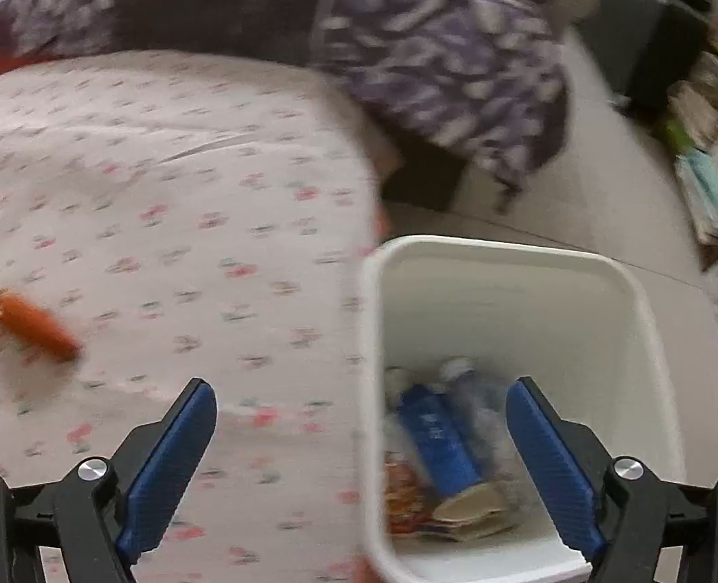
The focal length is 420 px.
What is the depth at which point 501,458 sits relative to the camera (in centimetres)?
38.9

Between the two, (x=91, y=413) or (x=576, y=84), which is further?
(x=576, y=84)

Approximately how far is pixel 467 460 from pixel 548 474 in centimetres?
31.9

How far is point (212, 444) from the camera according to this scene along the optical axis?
0.195 metres

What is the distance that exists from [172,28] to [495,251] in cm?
42.3

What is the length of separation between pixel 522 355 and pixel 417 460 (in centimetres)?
14.9

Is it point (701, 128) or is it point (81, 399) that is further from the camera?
point (701, 128)

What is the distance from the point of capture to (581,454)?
7.6 centimetres

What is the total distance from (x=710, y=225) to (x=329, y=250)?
0.835 m

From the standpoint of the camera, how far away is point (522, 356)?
40.3 cm

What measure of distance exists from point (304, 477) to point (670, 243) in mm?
888

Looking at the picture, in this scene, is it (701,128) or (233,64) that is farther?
(701,128)

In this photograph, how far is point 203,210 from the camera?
262 millimetres

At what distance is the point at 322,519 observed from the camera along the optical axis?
7.11 inches

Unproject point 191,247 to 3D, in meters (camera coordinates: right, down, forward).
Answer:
(-0.106, -0.027, 0.248)

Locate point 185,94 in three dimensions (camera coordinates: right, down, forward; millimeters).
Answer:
(-156, -174, 320)

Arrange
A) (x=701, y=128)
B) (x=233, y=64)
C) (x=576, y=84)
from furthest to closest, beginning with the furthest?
(x=576, y=84) → (x=701, y=128) → (x=233, y=64)

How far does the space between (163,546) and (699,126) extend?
118.2 cm

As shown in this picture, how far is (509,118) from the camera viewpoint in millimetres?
394

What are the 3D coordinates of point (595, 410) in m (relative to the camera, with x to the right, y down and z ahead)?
(0.207, 0.107, 0.314)

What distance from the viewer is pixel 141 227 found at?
25.1 centimetres

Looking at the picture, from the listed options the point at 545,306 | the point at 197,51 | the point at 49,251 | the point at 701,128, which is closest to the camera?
the point at 49,251

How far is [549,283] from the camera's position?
30.5cm
